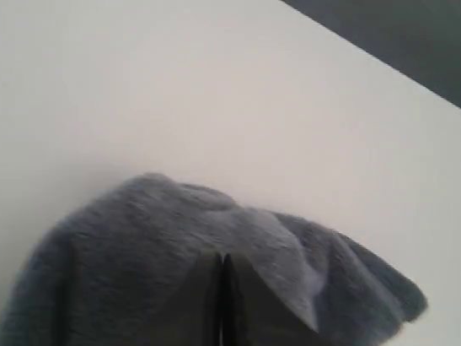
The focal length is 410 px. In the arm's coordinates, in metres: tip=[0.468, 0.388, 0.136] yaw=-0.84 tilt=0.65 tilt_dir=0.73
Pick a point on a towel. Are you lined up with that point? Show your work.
Towel: at (128, 248)
Where the gripper would land, going straight down: (212, 307)
Error right in the image ~ -0.038 m
Error up in the image ~ 0.023 m
Image right, in the arm's axes = (cos(yaw), sin(yaw)) = (cos(-0.84), sin(-0.84)) = (0.667, -0.745)
Image up, in the arm's axes = (-sin(yaw), cos(yaw)) = (0.745, 0.667)
Move = error right * image right + error up * image up = -0.038 * (0.667, -0.745) + 0.023 * (0.745, 0.667) = (-0.008, 0.044) m
Target = tip + move = (0.468, 0.388) + (-0.008, 0.044) = (0.460, 0.432) m
Length of the move = sqrt((-0.008)**2 + 0.044**2) = 0.045 m
Lined up (within 0.02 m)? 0.045 >= 0.02, so no
